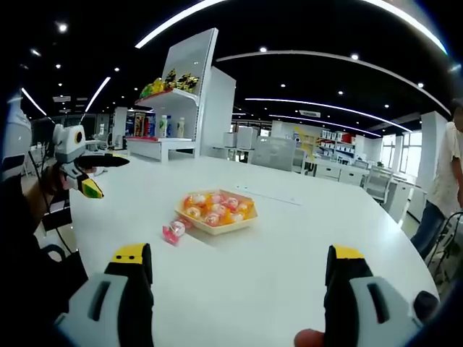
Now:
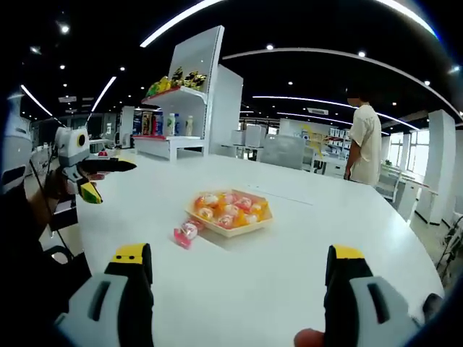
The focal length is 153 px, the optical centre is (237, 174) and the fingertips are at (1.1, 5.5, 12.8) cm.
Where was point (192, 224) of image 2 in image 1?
[180, 222]
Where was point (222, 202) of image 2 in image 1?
[209, 202]
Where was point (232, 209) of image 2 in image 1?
[219, 208]
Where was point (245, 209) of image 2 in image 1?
[232, 208]
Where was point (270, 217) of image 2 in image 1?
[255, 216]
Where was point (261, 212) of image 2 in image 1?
[247, 211]
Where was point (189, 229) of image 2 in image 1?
[177, 227]
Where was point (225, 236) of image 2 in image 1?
[211, 233]
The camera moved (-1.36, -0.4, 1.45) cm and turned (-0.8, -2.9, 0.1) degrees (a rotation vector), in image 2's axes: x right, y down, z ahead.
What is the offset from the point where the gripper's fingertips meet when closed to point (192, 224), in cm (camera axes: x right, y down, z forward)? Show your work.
In image 1: (180, 222)
Lens distortion: small
With the camera's turn undone = (180, 222) rotated by (0.8, 2.9, -0.1) degrees = (189, 219)
Disparity in y = 219 − 224 = -5 px, too small to triangulate
Estimated depth ≈ 29.3 cm
Right of the camera ≈ -9.3 cm
Down from the camera ≈ 10.2 cm
From the fingertips = (right, down, depth) − fingertips = (-9.3, 10.2, 29.3) − (1.1, 5.5, 12.8) = (-10.4, 4.7, 16.5) cm
Is that point where the fingertips would close? no
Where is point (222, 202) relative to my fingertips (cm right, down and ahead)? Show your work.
In image 1: (209, 202)
Lens distortion: small
With the camera's turn undone = (209, 202) rotated by (0.8, 2.9, -0.1) degrees = (217, 200)
Disparity in x = 217 − 222 = -5 px, too small to triangulate
Estimated depth ≈ 37.5 cm
Right of the camera ≈ -3.8 cm
Down from the camera ≈ 7.1 cm
From the fingertips = (right, down, depth) − fingertips = (-3.8, 7.1, 37.5) − (1.1, 5.5, 12.8) = (-4.9, 1.6, 24.7) cm
Is that point where the fingertips would close? no
